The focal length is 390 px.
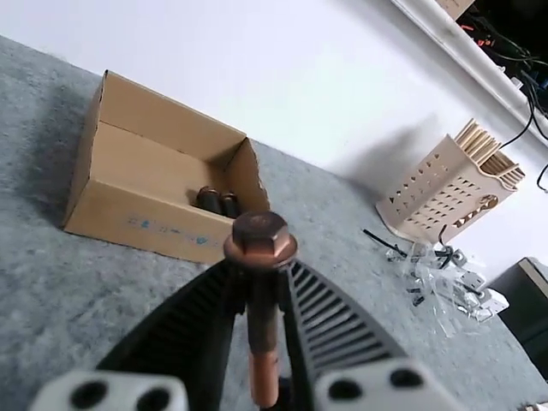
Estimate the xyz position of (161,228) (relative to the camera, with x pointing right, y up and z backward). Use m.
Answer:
(-0.080, -0.016, -0.274)

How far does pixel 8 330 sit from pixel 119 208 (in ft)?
0.30

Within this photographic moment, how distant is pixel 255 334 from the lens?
12.0 centimetres

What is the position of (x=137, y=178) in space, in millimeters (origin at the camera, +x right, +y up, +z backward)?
(-119, 24, -337)

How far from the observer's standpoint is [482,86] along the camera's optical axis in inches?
25.82

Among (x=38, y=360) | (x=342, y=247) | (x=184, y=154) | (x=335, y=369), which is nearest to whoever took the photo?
(x=335, y=369)

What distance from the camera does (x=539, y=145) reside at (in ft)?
2.88

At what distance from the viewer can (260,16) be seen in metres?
0.44

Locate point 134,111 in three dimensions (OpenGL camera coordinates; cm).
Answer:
(-13.1, 8.8, -36.2)

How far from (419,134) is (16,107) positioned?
587mm

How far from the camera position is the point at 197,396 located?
0.07 m

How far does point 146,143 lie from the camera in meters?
0.38

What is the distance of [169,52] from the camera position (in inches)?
16.92

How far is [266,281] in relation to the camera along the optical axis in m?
0.11

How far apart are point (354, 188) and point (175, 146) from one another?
34.6 cm

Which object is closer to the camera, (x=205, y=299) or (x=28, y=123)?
(x=205, y=299)

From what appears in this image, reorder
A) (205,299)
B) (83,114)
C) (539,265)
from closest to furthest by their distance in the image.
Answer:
(205,299)
(83,114)
(539,265)

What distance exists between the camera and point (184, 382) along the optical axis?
0.256 feet

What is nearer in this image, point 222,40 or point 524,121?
point 222,40

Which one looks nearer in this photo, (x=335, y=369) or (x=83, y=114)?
(x=335, y=369)

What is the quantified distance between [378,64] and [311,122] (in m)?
0.12

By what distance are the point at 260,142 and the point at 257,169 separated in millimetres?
184
